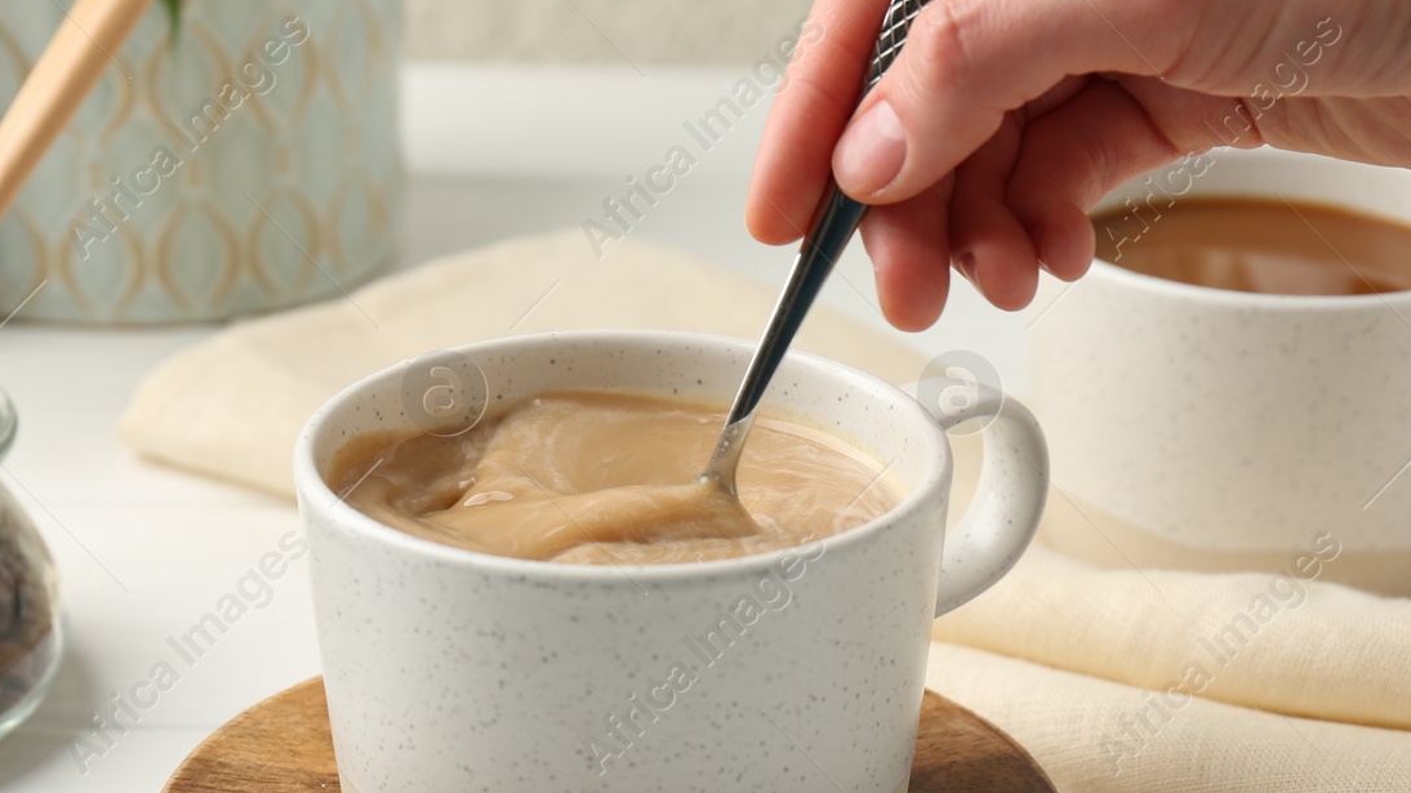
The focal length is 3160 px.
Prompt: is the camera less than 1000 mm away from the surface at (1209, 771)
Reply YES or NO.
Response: YES

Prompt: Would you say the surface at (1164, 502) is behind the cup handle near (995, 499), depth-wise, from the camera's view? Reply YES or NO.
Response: YES

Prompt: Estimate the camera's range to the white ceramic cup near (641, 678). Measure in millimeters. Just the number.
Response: 448

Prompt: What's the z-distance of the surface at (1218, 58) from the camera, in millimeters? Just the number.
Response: 501

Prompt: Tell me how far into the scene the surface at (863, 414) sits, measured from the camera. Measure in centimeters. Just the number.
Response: 50.5

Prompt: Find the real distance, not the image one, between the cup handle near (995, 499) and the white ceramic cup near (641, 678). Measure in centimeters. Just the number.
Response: 8.6

